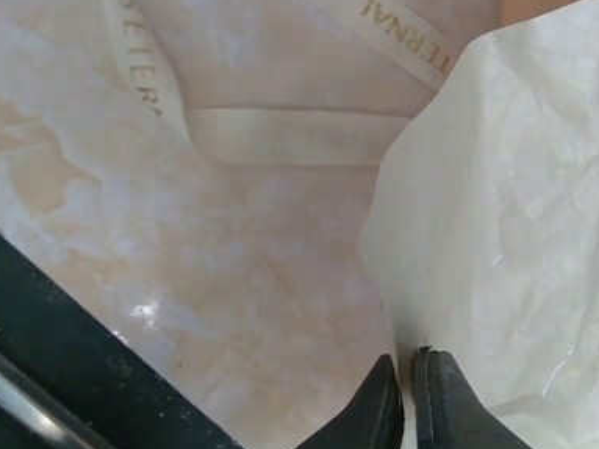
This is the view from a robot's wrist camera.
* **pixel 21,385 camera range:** 0.302 m
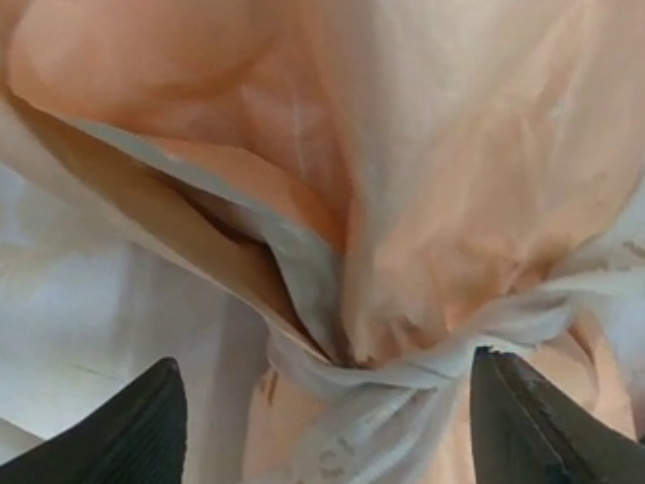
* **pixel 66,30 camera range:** 0.166 m
